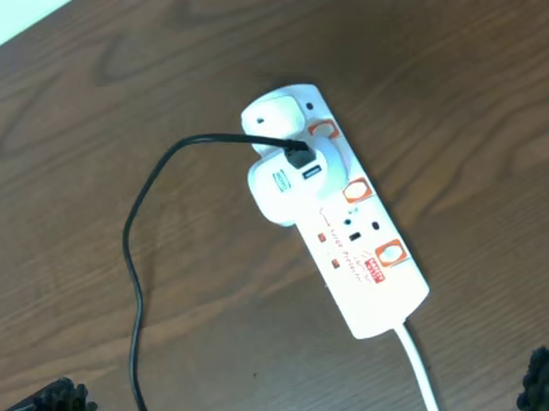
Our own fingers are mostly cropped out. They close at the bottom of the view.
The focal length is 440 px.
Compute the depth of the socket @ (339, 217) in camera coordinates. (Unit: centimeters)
33.2 centimeters
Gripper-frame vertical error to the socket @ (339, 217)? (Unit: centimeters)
5.0 centimeters down
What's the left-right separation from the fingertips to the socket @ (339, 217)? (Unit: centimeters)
3.8 centimeters to the right
